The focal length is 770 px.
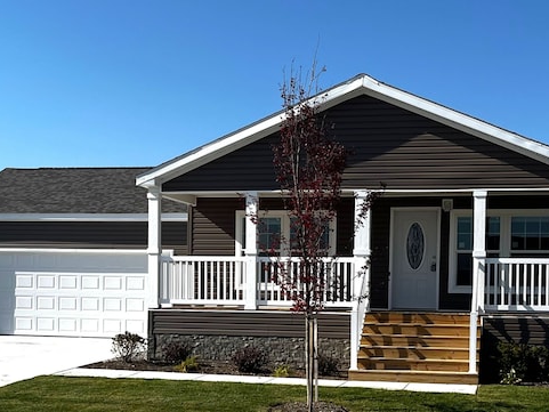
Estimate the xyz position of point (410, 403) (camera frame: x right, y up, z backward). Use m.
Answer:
(1.78, -2.59, -10.08)

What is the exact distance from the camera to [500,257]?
596 inches

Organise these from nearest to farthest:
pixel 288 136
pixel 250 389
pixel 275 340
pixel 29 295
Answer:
pixel 288 136 → pixel 250 389 → pixel 275 340 → pixel 29 295

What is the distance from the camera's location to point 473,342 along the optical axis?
1218cm

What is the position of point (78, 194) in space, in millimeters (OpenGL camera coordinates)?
(-5216, 304, -20340)

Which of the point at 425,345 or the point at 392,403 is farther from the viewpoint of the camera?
the point at 425,345

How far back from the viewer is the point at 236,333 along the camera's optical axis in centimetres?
1383

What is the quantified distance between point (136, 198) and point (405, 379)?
10056 millimetres

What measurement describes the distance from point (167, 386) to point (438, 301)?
643 centimetres

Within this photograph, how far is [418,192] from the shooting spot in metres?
13.6

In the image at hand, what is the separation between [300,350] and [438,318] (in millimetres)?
2473

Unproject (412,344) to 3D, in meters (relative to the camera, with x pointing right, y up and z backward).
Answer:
(2.31, -2.31, -12.81)

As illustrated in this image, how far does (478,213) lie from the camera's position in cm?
1320

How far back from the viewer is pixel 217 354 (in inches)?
547

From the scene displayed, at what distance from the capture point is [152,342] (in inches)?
556

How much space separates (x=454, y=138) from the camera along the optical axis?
43.8 ft

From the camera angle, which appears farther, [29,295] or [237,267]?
[29,295]

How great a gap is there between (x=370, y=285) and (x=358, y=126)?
132 inches

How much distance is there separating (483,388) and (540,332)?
2.06 m

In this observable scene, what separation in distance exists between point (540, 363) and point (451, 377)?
1.54 meters

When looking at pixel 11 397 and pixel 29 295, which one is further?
pixel 29 295

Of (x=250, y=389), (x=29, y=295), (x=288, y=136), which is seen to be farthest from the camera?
(x=29, y=295)

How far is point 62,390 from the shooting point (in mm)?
10895
